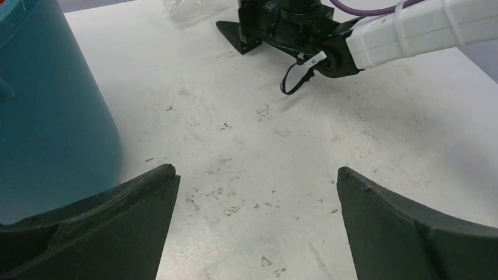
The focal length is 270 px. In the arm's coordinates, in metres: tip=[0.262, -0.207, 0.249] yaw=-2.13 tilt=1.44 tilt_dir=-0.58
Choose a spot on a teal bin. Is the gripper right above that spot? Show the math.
Teal bin: at (60, 143)
Going straight down, the gripper lands at: (230, 247)
Error right in the picture ≈ -0.150 m
Error up in the picture ≈ 0.044 m
Picture right, in the arm's axes = (cos(yaw), sin(yaw)) = (cos(-2.13), sin(-2.13)) = (-0.531, -0.848)
Picture up, in the arm's axes = (-sin(yaw), cos(yaw)) = (0.848, -0.531)
Move = error right · picture right + error up · picture up = -0.150 · (-0.531, -0.848) + 0.044 · (0.848, -0.531) = (0.117, 0.104) m
New position = tip + move = (0.262, -0.207) + (0.117, 0.104) = (0.379, -0.103) m
Length of the move = √(0.117² + 0.104²) = 0.157 m
Lined up (within 0.02 m)? 0.157 ≥ 0.02, so no
